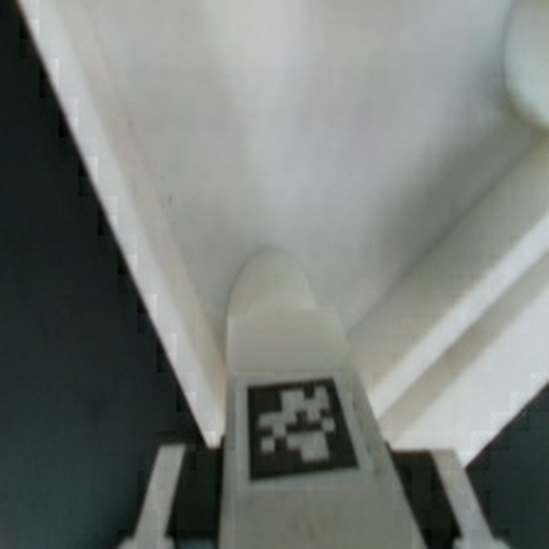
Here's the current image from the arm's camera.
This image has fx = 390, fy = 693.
camera distance: the spot at pixel [503, 354] less than the spot at pixel [194, 432]?
(a) No (b) Yes
(b)
Are the camera and the spot at pixel [185, 297] separated by more than 26 centimetres?
(a) No (b) Yes
(a)
distance from camera to the spot at pixel [415, 128]?
(a) 14.0 centimetres (b) 26.1 centimetres
(a)
Measure how far the spot at pixel [498, 52] and the spot at pixel [415, 128] are from each other.
(a) 3.3 centimetres (b) 0.9 centimetres (c) 6.3 centimetres (d) 1.7 centimetres
(a)
The spot at pixel [133, 319] is how far from the camera?
(a) 14.1 centimetres (b) 24.2 centimetres
(a)
What is the distance between the camera and the spot at pixel [64, 307]?
(a) 13.7 centimetres (b) 79.1 centimetres (c) 24.5 centimetres (d) 44.1 centimetres
(a)
